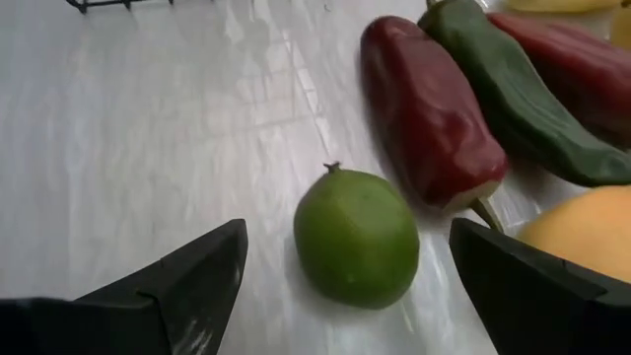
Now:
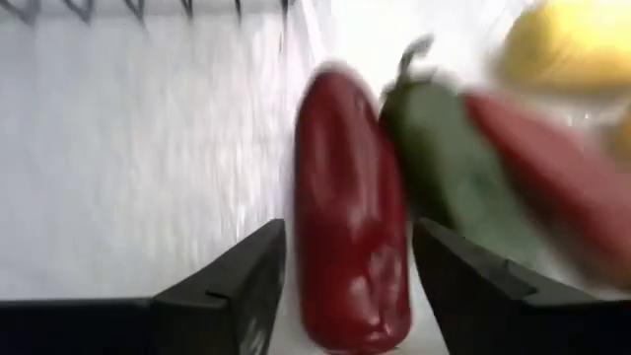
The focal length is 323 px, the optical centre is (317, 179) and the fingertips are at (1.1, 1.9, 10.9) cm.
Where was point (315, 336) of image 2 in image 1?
[427, 199]
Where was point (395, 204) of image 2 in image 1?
[462, 88]
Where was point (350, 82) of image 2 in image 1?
[397, 21]
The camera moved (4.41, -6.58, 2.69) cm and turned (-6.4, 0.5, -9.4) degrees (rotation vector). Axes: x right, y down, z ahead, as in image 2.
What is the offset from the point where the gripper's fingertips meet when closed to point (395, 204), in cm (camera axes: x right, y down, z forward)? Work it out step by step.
Same point in image 1: (462, 88)
Lens distortion: small
Without the rotation = (462, 88) rotated by (6.4, -0.5, 9.4) degrees = (480, 74)
Disparity in y = 74 - 204 = -130 px
Pixels from centre = 74 - 179 = -105 px
Depth = (focal length * move down - pixels from centre * move ahead) / disparity = (323 * (-6.58) - (-105) * 2.69) / (-130) = (-2125.34 - (-282.45)) / (-130) = -1842.89 / (-130) = 14.2 cm
Right of the camera = (x - centre x) * depth / focal length = (395 - 317) * 14.2 / 323 = 3.4 cm
Down from the camera = (y - centre y) * depth / focal length = (204 - 179) * 14.2 / 323 = 1.1 cm
Offset = (right, down, depth) - fingertips = (3.4, 1.1, 14.2) - (1.1, 1.9, 10.9) = (2.3, -0.8, 3.3) cm
If I closed now, would that point be between the fingertips? no
